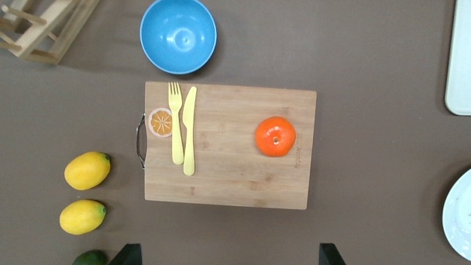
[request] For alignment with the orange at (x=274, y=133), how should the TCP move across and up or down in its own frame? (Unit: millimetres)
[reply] Right by 52 mm, up by 35 mm
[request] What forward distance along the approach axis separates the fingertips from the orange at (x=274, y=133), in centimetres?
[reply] 36.9 cm
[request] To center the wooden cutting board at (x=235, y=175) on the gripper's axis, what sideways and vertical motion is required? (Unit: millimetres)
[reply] Left by 21 mm, down by 53 mm
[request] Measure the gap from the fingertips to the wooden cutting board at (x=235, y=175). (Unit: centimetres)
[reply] 43.6 cm
